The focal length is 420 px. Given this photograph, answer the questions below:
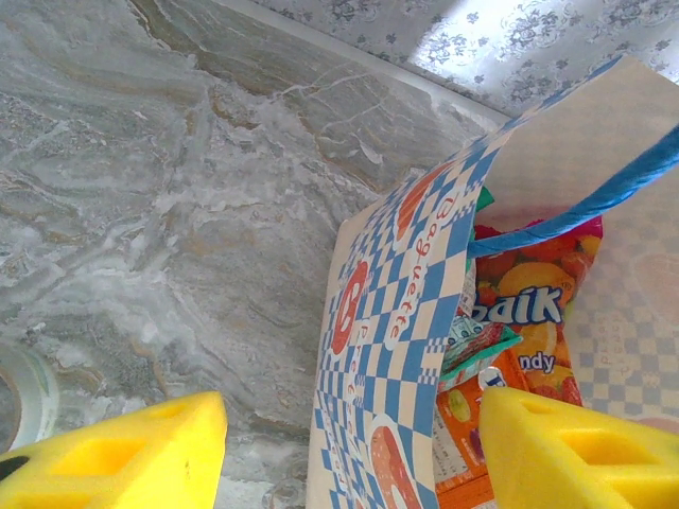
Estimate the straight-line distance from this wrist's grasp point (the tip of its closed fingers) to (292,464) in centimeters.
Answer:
28.2

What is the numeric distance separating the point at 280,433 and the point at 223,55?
13.55 inches

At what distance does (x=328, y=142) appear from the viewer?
411mm

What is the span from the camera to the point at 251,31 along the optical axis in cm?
40.8

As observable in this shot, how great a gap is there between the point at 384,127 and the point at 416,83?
3.24 inches

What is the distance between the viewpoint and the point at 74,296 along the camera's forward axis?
0.31 m

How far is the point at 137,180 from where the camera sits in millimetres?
340

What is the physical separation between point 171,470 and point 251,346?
0.28 meters

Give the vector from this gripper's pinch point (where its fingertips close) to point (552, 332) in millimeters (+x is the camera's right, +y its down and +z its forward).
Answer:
(120, 10, 150)

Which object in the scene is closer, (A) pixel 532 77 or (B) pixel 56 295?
(B) pixel 56 295

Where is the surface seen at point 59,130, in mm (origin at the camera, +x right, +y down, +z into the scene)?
(-227, -99, 327)

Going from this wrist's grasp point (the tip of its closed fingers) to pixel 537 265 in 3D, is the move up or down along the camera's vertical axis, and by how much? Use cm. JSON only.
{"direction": "up", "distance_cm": 2.8}

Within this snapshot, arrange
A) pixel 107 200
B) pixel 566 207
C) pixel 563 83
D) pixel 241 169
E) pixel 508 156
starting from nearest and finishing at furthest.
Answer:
pixel 508 156 → pixel 566 207 → pixel 107 200 → pixel 241 169 → pixel 563 83

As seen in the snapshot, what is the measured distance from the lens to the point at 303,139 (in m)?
0.40

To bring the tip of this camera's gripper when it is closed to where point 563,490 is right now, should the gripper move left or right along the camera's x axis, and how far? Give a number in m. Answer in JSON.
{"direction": "right", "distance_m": 0.030}

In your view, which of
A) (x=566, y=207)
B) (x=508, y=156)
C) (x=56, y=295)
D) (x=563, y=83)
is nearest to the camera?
(x=508, y=156)

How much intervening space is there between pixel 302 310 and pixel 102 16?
0.31 metres

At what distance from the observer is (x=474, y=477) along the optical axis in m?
0.23

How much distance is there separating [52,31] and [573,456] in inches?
17.66

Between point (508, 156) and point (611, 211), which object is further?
point (611, 211)

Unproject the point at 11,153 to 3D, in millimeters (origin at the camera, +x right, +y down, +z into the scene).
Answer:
(-253, -77, 312)

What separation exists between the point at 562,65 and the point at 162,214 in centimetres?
43.3

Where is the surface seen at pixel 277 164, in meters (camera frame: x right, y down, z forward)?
(-0.063, -0.084, 0.387)

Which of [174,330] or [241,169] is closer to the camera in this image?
[174,330]

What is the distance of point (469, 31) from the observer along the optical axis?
42.4 cm

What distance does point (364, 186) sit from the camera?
1.363ft

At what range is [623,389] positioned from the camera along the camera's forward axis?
308 mm
